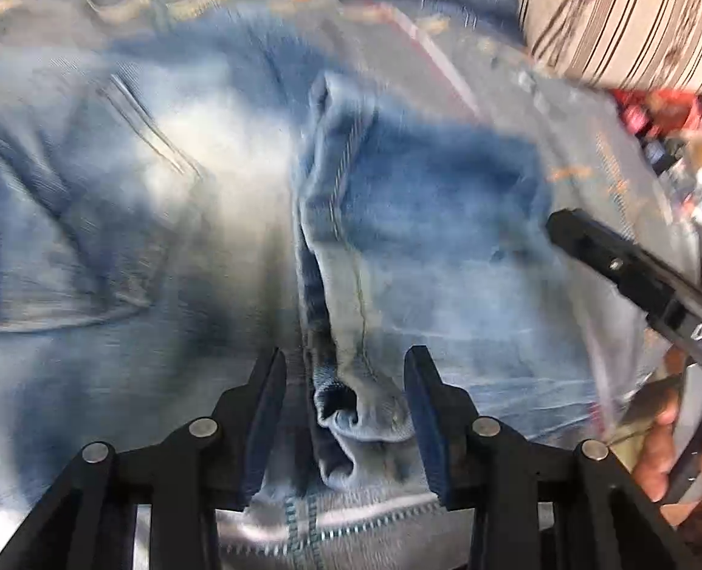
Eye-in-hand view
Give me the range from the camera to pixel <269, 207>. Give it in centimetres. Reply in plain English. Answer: The depth of pixel <269, 207> is 17.8 cm.
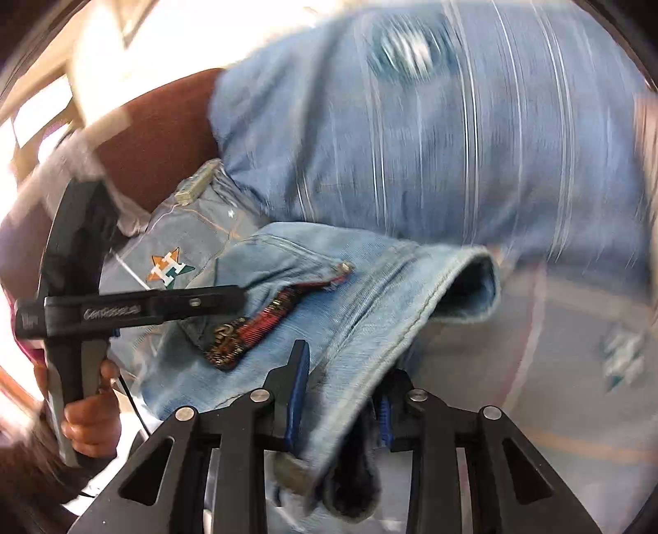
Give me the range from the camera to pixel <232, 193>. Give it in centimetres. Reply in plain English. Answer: The depth of pixel <232, 193> is 53.0 cm.
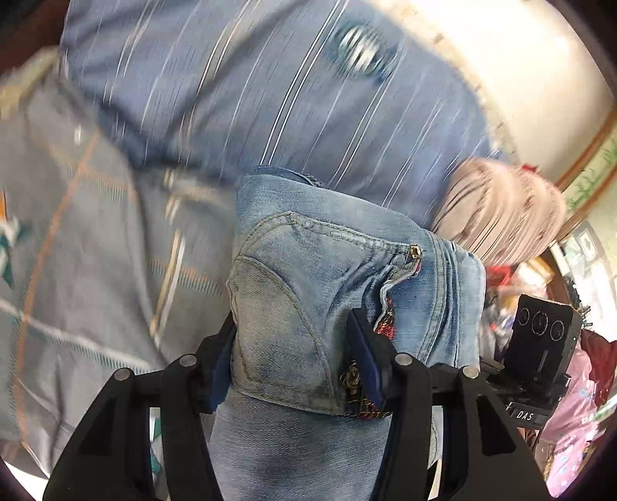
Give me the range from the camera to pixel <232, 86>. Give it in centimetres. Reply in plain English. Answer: The depth of pixel <232, 86> is 29.2 cm.
